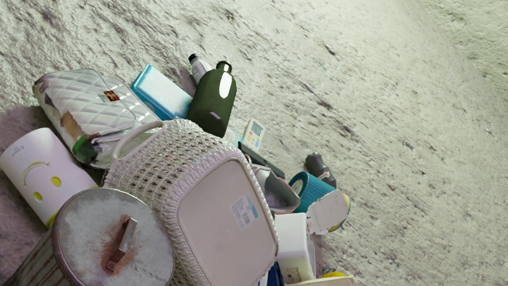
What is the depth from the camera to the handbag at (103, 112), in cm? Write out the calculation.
Opposite edges: (34, 81), (110, 162)
Real span across the line of sight ≈ 15.8 cm
Span in the image = sqrt((110 - 34)^2 + (162 - 81)^2) = 111 px
Focal length ≈ 570 px
Distance = focal length * real span / span in the image = 570 * 15.8 / 111 = 81.1 cm
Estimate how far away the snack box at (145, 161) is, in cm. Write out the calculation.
Opposite edges: (111, 163), (210, 149)
Real span across the line of sight ≈ 15.4 cm
Span in the image = sqrt((210 - 111)^2 + (163 - 149)^2) = 100 px
Distance = focal length * real span / span in the image = 570 * 15.4 / 100 = 87.8 cm
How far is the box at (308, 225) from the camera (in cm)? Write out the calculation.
Opposite edges: (340, 190), (285, 283)
Real span across the line of sight ≈ 18.3 cm
Span in the image = sqrt((340 - 285)^2 + (283 - 190)^2) = 108 px
Distance = focal length * real span / span in the image = 570 * 18.3 / 108 = 96.6 cm
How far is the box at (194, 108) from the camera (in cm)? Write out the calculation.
Opposite edges: (131, 88), (237, 88)
Real span across the line of sight ≈ 19.0 cm
Span in the image = 237 - 131 = 106 px
Distance = focal length * real span / span in the image = 570 * 19.0 / 106 = 102.2 cm
